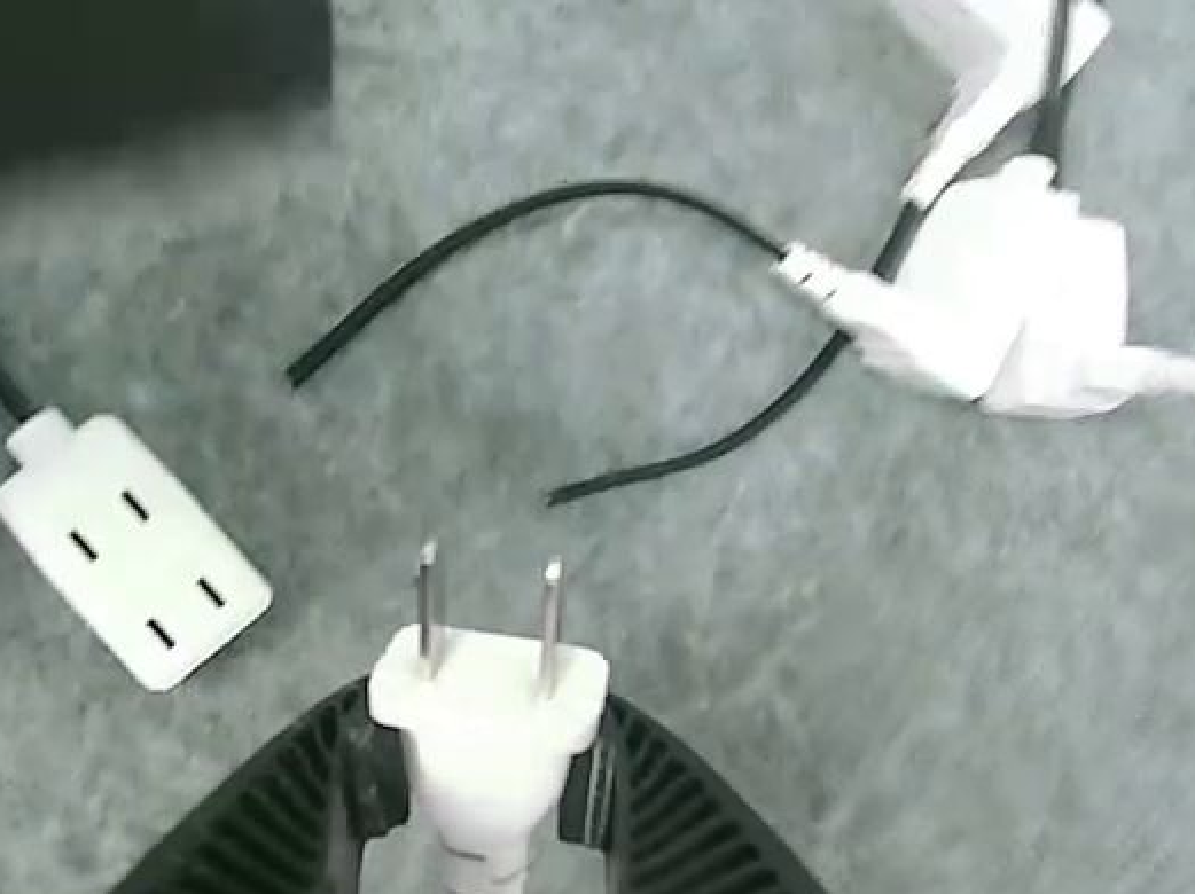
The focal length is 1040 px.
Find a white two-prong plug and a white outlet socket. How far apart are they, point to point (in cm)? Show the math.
White two-prong plug: at (487, 730), depth ≈ 12.2 cm
White outlet socket: at (131, 544), depth ≈ 21.0 cm
Offset in the image plane ≈ 7.7 cm
Depth offset = 21.0 − 12.2 = 8.8 cm
Total distance = √(offset in the image plane² + depth offset²) = √(7.7² + 8.8²) = 11.7 cm
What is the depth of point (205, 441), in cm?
23.0
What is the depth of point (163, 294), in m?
0.227
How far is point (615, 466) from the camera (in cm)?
25.5
